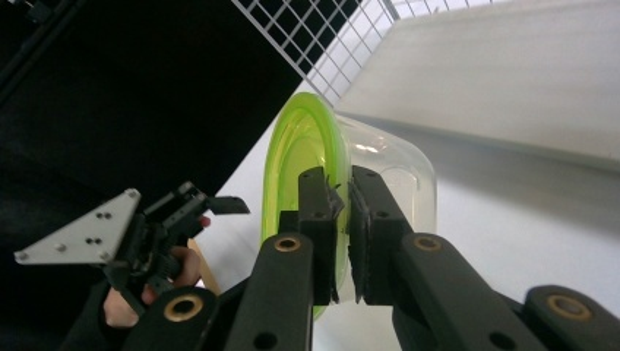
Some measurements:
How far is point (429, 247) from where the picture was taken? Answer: about 0.070 m
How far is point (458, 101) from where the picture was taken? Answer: about 0.280 m
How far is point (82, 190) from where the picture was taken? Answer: about 1.049 m
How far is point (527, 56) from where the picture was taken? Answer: about 0.258 m
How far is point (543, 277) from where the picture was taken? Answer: about 0.188 m
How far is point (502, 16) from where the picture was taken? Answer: about 0.299 m
